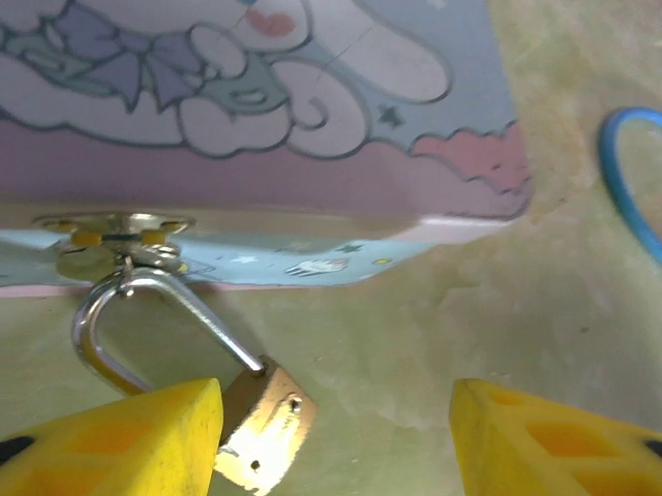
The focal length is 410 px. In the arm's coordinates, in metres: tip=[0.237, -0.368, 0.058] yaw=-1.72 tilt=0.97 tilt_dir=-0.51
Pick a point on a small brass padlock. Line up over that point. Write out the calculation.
Small brass padlock: pixel (264, 429)
Spot straight below the gripper: (298, 379)
Error right in the image ≈ -0.008 m
Error up in the image ≈ -0.012 m
Image right, in the arm's axes = (cos(yaw), sin(yaw)) = (cos(-1.72), sin(-1.72)) = (-0.149, -0.989)
Image up, in the arm's axes = (-sin(yaw), cos(yaw)) = (0.989, -0.149)
Move = error right · image right + error up · image up = -0.008 · (-0.149, -0.989) + (-0.012) · (0.989, -0.149) = (-0.011, 0.010) m
New position = tip + move = (0.237, -0.368) + (-0.011, 0.010) = (0.226, -0.358) m
Length of the move = √((-0.011)² + 0.010²) = 0.015 m
Lined up before the move (within 0.02 m)? 0.015 < 0.02, so yes
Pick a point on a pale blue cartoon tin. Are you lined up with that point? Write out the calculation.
Pale blue cartoon tin: pixel (311, 207)
Spot straight below the gripper: (298, 379)
Error right in the image ≈ -0.021 m (measured in the arm's xy plane; from this camera angle, the point appears right of the landing spot)
Error up in the image ≈ 0.024 m
Image right, in the arm's axes = (cos(yaw), sin(yaw)) = (cos(-1.72), sin(-1.72)) = (-0.149, -0.989)
Image up, in the arm's axes = (-sin(yaw), cos(yaw)) = (0.989, -0.149)
Move = error right · image right + error up · image up = -0.021 · (-0.149, -0.989) + 0.024 · (0.989, -0.149) = (0.027, 0.017) m
New position = tip + move = (0.237, -0.368) + (0.027, 0.017) = (0.264, -0.351) m
Length of the move = √(0.027² + 0.017²) = 0.032 m
Lined up (within 0.02 m)? 0.032 ≥ 0.02, so no
